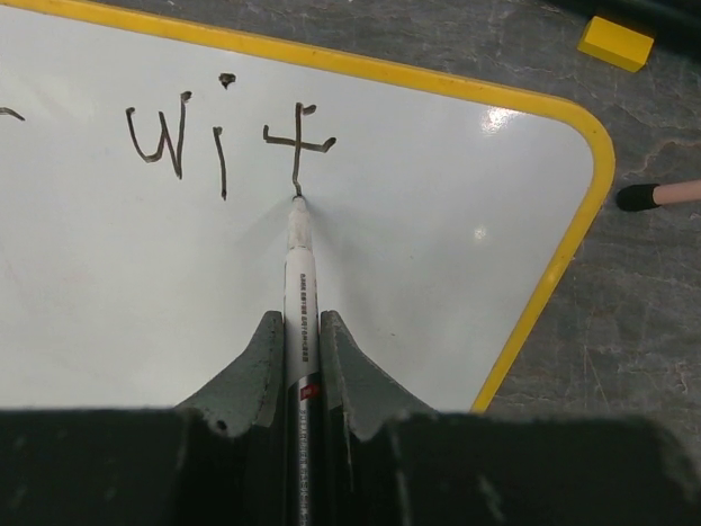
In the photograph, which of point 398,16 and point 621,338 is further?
point 398,16

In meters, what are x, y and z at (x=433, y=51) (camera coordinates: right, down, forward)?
(0.067, -0.172, 0.402)

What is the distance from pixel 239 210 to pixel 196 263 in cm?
3.5

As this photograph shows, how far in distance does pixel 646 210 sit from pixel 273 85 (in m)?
0.342

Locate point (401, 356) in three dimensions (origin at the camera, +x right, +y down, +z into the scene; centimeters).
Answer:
(2.3, 4.3, 22.7)

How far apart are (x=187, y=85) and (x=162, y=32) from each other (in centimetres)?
1.8

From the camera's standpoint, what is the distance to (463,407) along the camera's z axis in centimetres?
23.9

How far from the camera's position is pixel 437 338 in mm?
216

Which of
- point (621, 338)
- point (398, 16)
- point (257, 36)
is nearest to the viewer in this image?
point (257, 36)

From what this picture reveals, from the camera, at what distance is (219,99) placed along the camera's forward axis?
163mm

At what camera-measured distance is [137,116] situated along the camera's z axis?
6.67 inches

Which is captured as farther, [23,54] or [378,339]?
[378,339]

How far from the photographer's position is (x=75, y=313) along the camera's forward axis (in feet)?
0.752

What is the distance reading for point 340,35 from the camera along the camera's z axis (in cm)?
39.8

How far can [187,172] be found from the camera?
18.0 centimetres

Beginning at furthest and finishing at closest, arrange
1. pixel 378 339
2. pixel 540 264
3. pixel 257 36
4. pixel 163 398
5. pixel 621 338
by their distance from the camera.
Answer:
pixel 621 338
pixel 163 398
pixel 378 339
pixel 540 264
pixel 257 36

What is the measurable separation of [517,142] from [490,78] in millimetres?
271

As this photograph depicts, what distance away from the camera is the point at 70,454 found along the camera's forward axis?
0.030 meters

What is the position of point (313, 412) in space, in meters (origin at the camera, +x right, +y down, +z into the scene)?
(-0.006, 0.025, 0.079)

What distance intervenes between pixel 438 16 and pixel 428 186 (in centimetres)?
29.7

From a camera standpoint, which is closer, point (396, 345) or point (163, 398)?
point (396, 345)

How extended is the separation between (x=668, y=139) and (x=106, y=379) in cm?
44.2

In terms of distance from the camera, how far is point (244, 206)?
18.6 centimetres
